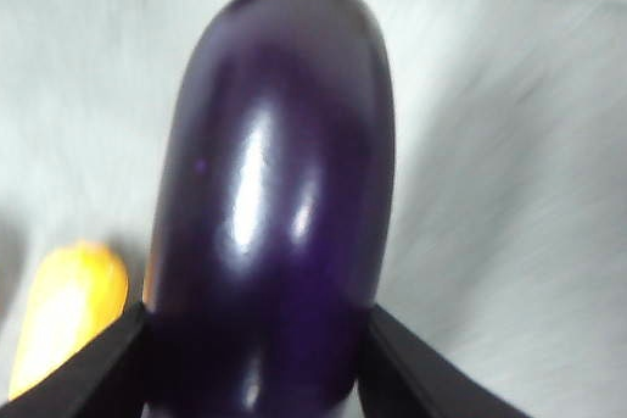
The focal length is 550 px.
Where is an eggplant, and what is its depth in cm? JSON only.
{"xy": [272, 218], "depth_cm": 8.5}
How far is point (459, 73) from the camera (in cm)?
26.9
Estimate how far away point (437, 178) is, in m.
0.26
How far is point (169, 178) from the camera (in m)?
0.10
